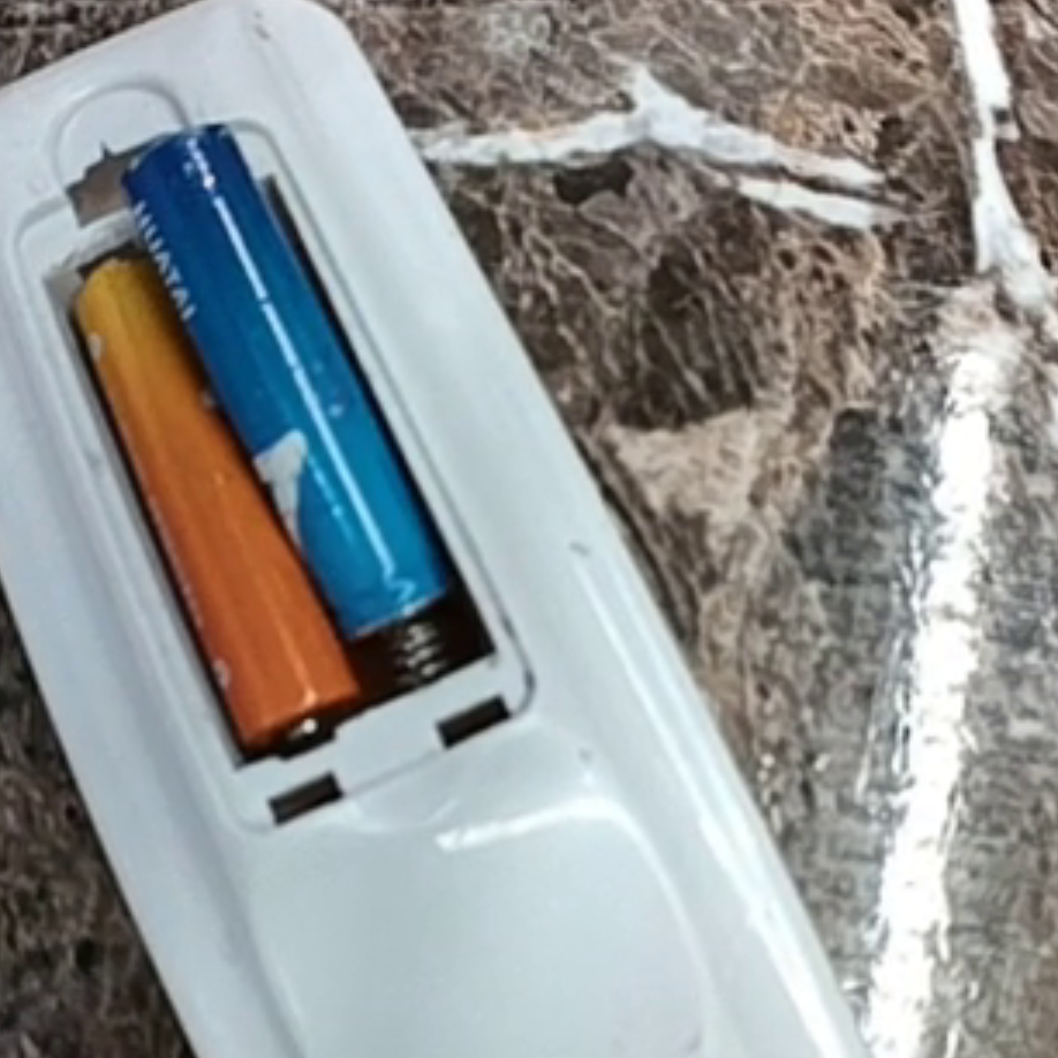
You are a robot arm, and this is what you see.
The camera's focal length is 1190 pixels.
Question: what's the camera-frame offset from the orange battery at (278, 665) to the small blue cylindrical battery at (288, 385) (left/right, up/down, forward/back)?
Answer: right by 0.0 cm, up by 2.1 cm, forward by 0.2 cm

Question: Is the 2.4 cm finger gap too small to fit the small blue cylindrical battery at (288, 385)?
Answer: no

